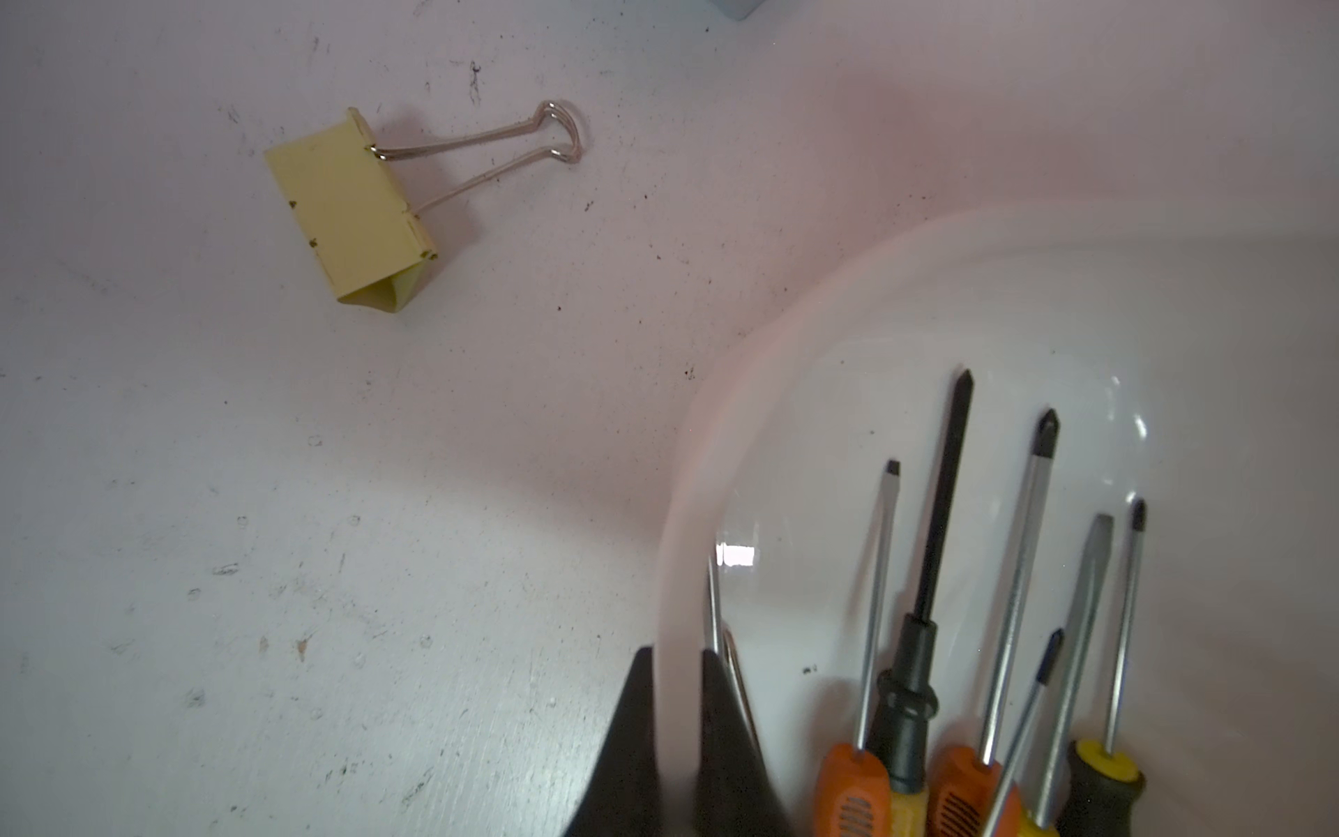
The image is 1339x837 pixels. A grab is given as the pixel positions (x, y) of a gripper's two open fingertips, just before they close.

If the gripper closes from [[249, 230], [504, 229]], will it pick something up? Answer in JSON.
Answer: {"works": true}

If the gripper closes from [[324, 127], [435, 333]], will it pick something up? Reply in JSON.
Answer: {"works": true}

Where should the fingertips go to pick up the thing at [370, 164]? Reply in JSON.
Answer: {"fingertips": [[303, 268], [448, 193]]}

